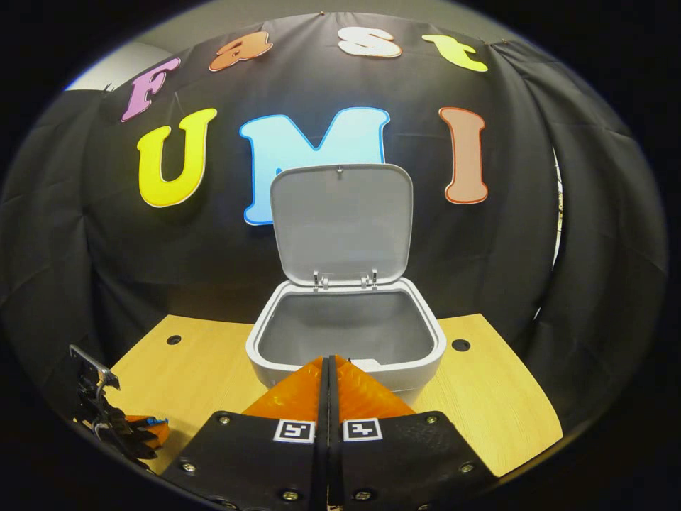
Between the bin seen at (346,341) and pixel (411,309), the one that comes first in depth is pixel (411,309).
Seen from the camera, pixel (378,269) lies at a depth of 336 millimeters.
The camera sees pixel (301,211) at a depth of 292 millimeters.
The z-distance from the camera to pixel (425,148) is 466 millimeters.
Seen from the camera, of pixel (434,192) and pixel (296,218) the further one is pixel (434,192).
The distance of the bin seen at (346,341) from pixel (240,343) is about 375 millimeters.
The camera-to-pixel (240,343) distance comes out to 598 millimeters.
